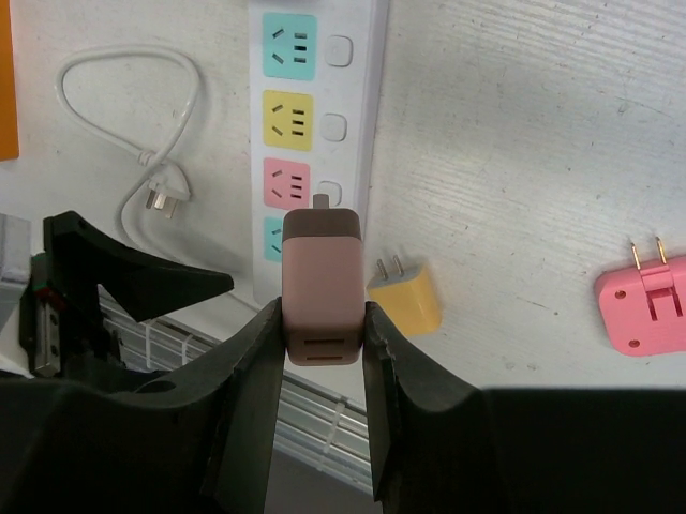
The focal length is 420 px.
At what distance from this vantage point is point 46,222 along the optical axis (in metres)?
0.247

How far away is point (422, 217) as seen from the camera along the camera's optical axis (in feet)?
0.951

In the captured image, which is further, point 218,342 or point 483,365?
point 218,342

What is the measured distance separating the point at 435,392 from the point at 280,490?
0.491m

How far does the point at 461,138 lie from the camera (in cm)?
26.0

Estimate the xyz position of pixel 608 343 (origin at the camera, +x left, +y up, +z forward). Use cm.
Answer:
(-18.0, -5.4, 28.3)

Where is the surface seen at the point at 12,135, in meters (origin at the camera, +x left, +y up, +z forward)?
(0.306, 0.118, 0.384)

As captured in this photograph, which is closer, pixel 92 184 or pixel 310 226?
pixel 310 226

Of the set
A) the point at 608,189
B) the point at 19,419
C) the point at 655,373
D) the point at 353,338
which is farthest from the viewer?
the point at 655,373

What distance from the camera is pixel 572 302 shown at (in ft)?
0.915

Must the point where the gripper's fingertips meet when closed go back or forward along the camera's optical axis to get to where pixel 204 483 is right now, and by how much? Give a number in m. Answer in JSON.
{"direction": "back", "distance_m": 0.081}

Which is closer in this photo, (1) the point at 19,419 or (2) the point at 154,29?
(1) the point at 19,419

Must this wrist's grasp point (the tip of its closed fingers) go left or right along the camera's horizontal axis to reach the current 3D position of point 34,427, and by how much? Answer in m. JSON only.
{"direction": "left", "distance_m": 0.019}

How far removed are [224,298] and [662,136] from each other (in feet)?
1.116

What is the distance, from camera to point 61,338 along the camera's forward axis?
223mm

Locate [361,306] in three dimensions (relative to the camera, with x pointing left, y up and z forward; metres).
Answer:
(-0.006, -0.013, 0.129)

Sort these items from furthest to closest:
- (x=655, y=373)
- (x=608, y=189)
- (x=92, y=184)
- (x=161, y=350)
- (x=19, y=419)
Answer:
1. (x=161, y=350)
2. (x=92, y=184)
3. (x=655, y=373)
4. (x=608, y=189)
5. (x=19, y=419)

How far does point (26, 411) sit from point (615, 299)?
11.51 inches

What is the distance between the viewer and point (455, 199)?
0.277 metres

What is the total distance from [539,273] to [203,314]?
0.298 meters

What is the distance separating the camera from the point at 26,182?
0.413 meters

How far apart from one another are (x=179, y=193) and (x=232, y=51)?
11.5 cm

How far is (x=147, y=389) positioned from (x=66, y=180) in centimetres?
40.4

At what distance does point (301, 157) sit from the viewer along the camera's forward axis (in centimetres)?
26.9

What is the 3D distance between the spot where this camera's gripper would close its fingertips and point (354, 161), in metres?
0.135

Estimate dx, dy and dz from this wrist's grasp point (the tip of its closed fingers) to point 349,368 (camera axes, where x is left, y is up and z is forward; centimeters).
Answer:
(-1.2, -7.7, 22.1)

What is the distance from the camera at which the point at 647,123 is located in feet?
0.737
